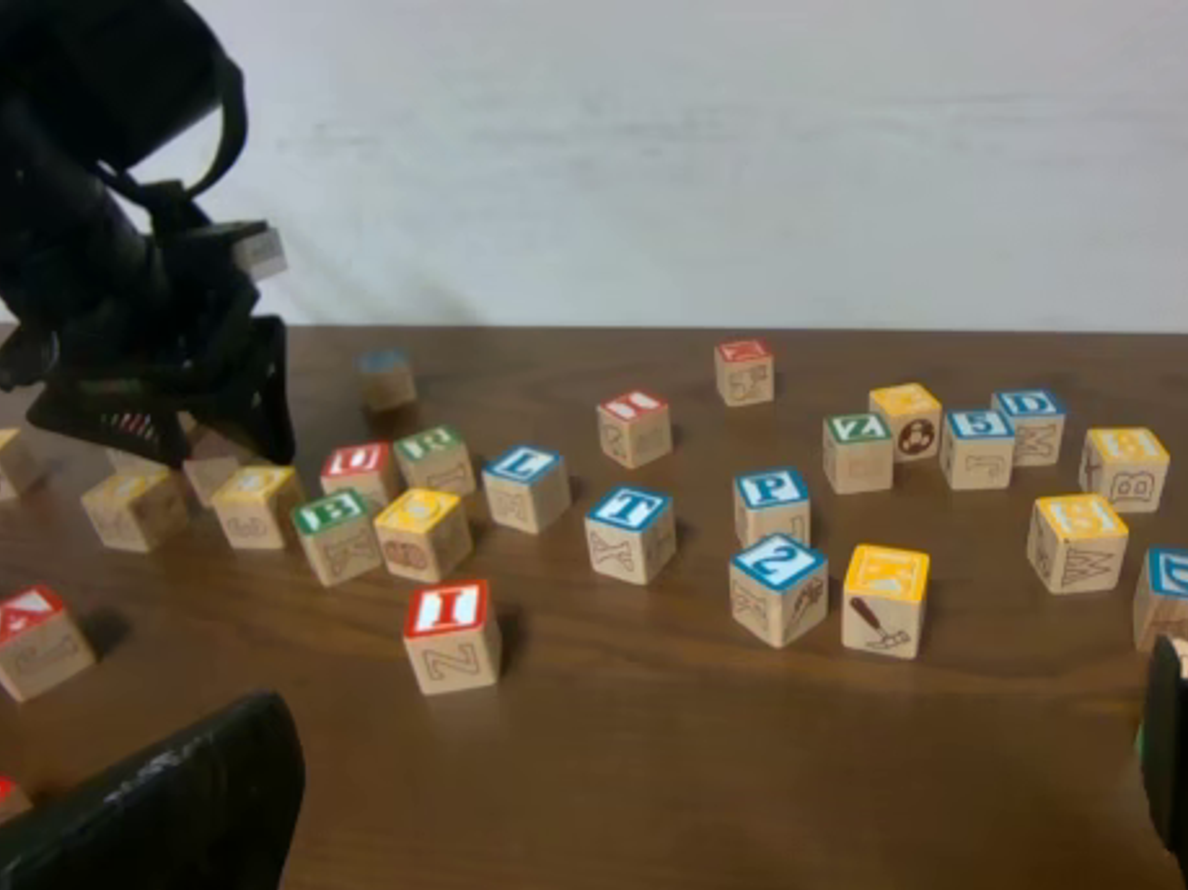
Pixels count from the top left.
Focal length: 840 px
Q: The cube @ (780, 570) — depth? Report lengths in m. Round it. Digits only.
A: 0.34
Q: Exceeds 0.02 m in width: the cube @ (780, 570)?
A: yes
